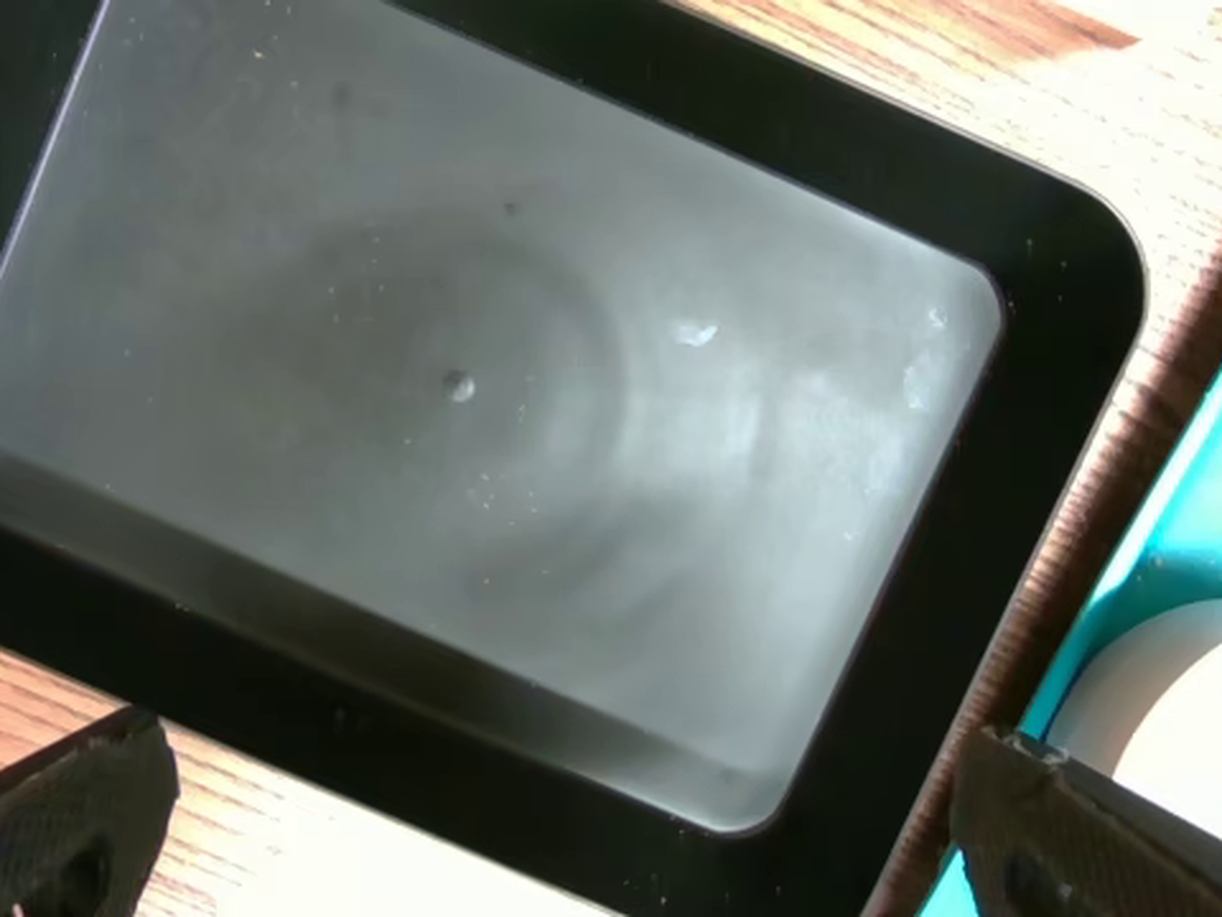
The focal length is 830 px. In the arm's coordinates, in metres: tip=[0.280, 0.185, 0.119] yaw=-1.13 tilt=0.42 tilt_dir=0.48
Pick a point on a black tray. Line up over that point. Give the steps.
Black tray: at (327, 691)
Where the gripper would land: (568, 568)
Gap right in the picture ≈ -0.064 m
Gap up in the picture ≈ -0.034 m
Picture right, in the arm's axes = (cos(yaw), sin(yaw)) = (cos(-1.13), sin(-1.13)) = (0.427, -0.904)
Picture up, in the arm's axes = (-sin(yaw), cos(yaw)) = (0.904, 0.427)
Move = gap right · picture right + gap up · picture up = -0.064 · (0.427, -0.904) + (-0.034) · (0.904, 0.427) = (-0.058, 0.043) m
New position = tip + move = (0.280, 0.185) + (-0.058, 0.043) = (0.222, 0.228) m
Length of the move = √((-0.058)² + 0.043²) = 0.072 m
Already lined up (within 0.02 m)? 0.072 ≥ 0.02, so no
